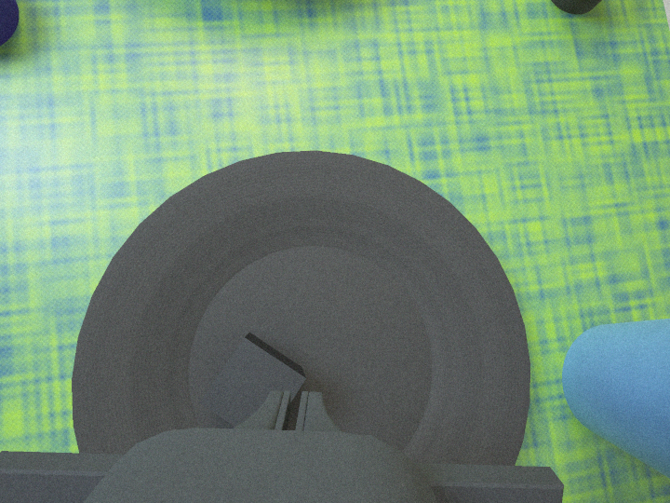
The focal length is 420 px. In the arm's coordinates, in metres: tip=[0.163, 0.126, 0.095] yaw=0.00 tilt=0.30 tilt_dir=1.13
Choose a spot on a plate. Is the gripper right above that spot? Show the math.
Plate: pixel (318, 298)
Spot straight below the gripper: (291, 374)
Offset right in the picture ≈ 0.013 m
Offset up in the picture ≈ 0.031 m
Picture right, in the arm's axes = (cos(yaw), sin(yaw)) = (cos(0.00), sin(0.00)) = (1.000, 0.000)
Picture up, in the arm's axes = (-sin(yaw), cos(yaw)) = (0.000, 1.000)
Move = offset right · picture right + offset up · picture up = 0.013 · (1.000, 0.000) + 0.031 · (0.000, 1.000) = (0.013, 0.031) m
Target = tip + move = (0.163, 0.126) + (0.013, 0.031) = (0.176, 0.157) m
Distance to move = √(0.013² + 0.031²) = 0.034 m
Lined up (within 0.02 m)? 0.034 ≥ 0.02, so no
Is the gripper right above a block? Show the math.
Block: pixel (251, 380)
Spot straight below the gripper: (291, 374)
Offset right in the picture ≈ -0.016 m
Offset up in the picture ≈ -0.003 m
Picture right, in the arm's axes = (cos(yaw), sin(yaw)) = (cos(0.00), sin(0.00)) = (1.000, 0.000)
Picture up, in the arm's axes = (-sin(yaw), cos(yaw)) = (0.000, 1.000)
Move = offset right · picture right + offset up · picture up = -0.016 · (1.000, 0.000) + (-0.003) · (0.000, 1.000) = (-0.016, -0.003) m
Target = tip + move = (0.163, 0.126) + (-0.016, -0.003) = (0.147, 0.123) m
Distance to move = √((-0.016)² + (-0.003)²) = 0.016 m
Lined up (within 0.02 m)? 0.016 < 0.02, so yes
